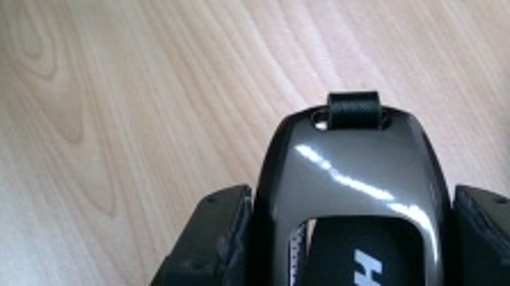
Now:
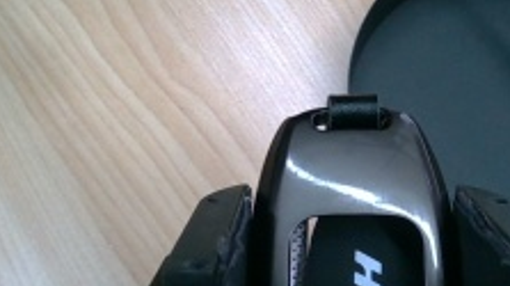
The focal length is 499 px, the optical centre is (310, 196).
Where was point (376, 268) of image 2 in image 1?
moved
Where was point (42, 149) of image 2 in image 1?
[202, 147]
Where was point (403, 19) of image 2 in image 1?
out of view
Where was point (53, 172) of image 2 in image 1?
[212, 173]
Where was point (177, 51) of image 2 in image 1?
[353, 60]
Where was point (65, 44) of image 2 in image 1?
[234, 38]
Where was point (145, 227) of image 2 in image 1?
hidden
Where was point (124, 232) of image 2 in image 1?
hidden
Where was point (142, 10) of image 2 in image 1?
[319, 11]
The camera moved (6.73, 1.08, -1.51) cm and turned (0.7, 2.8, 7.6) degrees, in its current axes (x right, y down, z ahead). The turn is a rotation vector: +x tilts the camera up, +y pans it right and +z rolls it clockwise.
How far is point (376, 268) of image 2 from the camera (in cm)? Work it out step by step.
Same point in image 1: it moved, so can't triangulate
Depth by eye ≈ 8.2 cm
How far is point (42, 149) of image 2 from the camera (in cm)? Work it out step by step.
Same point in image 1: (202, 147)
Lens distortion: small
With the camera's turn undone = (202, 147) rotated by (-0.7, -2.8, -7.6) degrees = (171, 169)
Disparity in x = 171 - 42 = 129 px
Pixels from centre = 171 - 310 = -139 px
Depth = (focal length * move right - pixels from centre * move ahead) / disparity = (499 * 6.73 - (-139) * (-1.51)) / 129 = (3358.27 - 209.89) / 129 = 3148.38 / 129 = 24.4 cm
